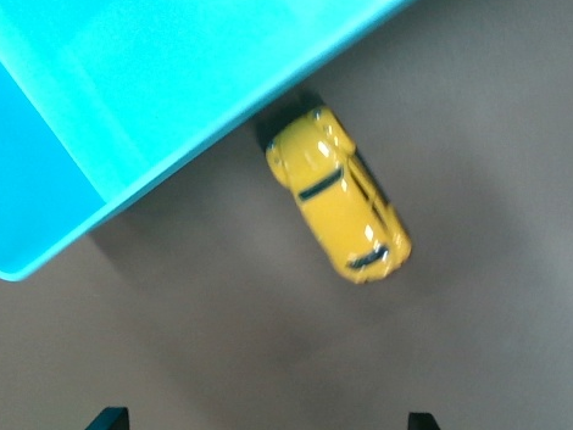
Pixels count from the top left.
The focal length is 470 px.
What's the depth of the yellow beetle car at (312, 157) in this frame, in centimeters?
It's about 26.3 centimeters away.
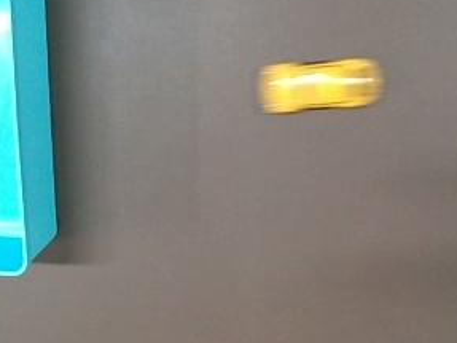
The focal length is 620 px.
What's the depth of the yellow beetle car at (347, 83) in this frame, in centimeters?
It's about 62.3 centimeters away.
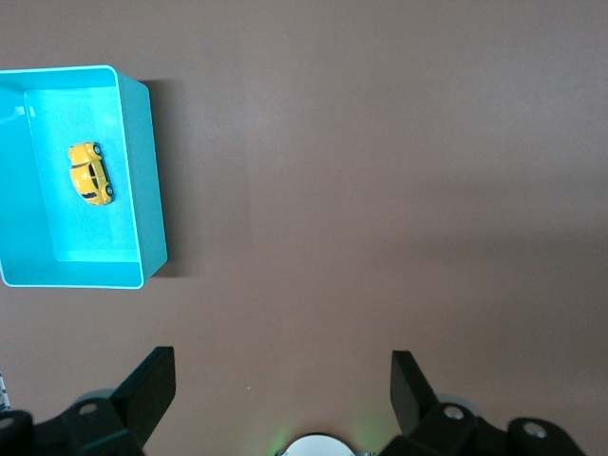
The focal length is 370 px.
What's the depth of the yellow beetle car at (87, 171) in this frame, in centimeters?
It's about 59.3 centimeters away.
